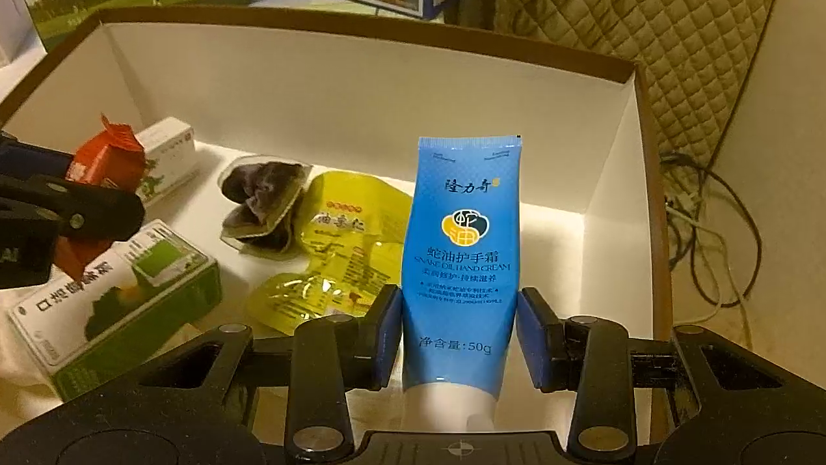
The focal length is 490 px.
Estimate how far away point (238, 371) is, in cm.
7.3
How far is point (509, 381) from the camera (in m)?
0.24
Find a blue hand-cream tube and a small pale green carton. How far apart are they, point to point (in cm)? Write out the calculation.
Blue hand-cream tube: at (459, 284), depth ≈ 14.7 cm
Small pale green carton: at (87, 332), depth ≈ 16.5 cm
Gap in the image plane ≈ 17.3 cm
Depth gap = 16.5 - 14.7 = 1.8 cm
Distance = sqrt(gap in the image plane^2 + depth gap^2) = sqrt(17.3^2 + 1.8^2) = 17.4 cm
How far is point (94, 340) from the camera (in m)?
0.17
